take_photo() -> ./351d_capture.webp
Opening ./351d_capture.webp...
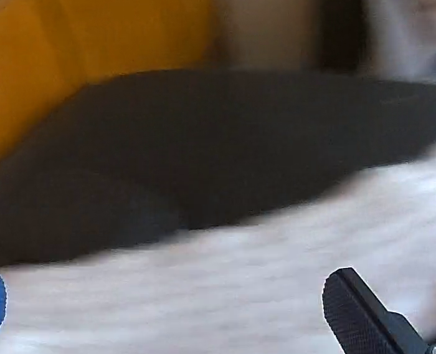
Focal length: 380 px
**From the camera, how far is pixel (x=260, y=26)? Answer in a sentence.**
That's 1143 millimetres.

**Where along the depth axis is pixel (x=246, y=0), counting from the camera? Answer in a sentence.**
I'd estimate 1099 millimetres.

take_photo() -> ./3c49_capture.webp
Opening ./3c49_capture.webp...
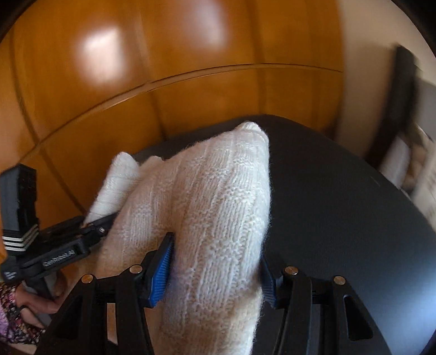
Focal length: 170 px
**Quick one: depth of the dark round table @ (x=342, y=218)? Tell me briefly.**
222 millimetres.

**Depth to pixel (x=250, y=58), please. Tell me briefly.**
Roughly 490 millimetres from the viewpoint.

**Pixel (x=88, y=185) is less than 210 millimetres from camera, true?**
no

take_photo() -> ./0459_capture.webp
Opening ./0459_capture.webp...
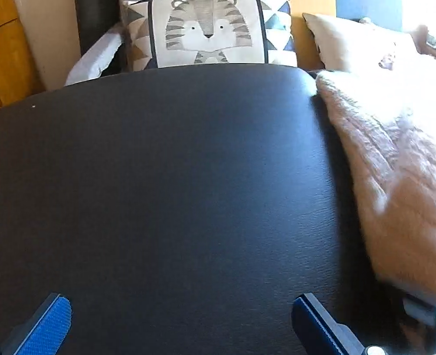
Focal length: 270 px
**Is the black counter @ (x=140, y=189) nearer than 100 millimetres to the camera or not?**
no

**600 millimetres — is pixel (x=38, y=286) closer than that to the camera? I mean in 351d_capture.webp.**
yes

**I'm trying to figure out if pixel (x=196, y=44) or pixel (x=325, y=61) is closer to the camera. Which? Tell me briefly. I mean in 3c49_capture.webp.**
Should be pixel (x=196, y=44).

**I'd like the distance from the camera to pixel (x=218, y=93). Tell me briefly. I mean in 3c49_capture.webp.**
519 millimetres, roughly.

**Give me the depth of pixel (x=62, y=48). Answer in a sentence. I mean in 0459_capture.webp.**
I'd say 970 millimetres.

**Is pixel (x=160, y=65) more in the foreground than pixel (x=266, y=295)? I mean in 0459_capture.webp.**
no

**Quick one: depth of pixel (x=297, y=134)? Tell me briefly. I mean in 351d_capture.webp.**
Roughly 349 millimetres from the viewpoint.

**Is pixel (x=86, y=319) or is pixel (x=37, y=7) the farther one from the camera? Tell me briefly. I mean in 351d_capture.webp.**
Pixel (x=37, y=7), I'd say.

